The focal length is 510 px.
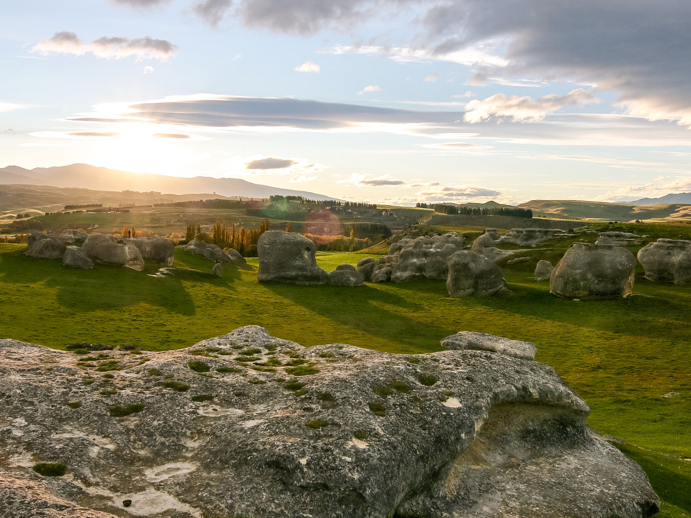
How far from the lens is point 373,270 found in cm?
7334

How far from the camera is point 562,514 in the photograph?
1324 cm

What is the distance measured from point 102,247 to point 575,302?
5365cm

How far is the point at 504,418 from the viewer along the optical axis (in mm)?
16442

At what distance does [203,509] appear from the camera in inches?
436

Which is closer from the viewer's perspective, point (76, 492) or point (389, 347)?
point (76, 492)

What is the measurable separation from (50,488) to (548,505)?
12.0 metres

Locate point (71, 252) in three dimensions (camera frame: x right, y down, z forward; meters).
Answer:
(-30.12, -0.66, 57.49)

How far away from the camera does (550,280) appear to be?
62.7 m

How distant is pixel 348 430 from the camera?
41.9 feet

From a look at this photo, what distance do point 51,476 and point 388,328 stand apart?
36.5 m

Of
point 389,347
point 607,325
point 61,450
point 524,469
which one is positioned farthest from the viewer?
point 607,325

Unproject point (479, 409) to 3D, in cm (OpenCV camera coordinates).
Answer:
(391, 439, 1470)

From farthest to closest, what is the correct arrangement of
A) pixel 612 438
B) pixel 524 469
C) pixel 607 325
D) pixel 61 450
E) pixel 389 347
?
pixel 607 325
pixel 389 347
pixel 612 438
pixel 524 469
pixel 61 450

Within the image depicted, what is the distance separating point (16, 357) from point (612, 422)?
90.6 feet

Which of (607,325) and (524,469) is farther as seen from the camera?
(607,325)

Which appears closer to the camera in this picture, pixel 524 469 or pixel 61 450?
pixel 61 450

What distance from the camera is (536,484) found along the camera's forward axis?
1438cm

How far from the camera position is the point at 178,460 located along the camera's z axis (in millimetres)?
12852

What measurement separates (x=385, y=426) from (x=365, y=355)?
16.6ft

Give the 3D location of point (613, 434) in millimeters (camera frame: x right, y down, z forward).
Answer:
(13245, 8676, 24740)

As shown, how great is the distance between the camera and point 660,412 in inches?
1135

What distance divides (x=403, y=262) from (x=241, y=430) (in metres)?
57.8
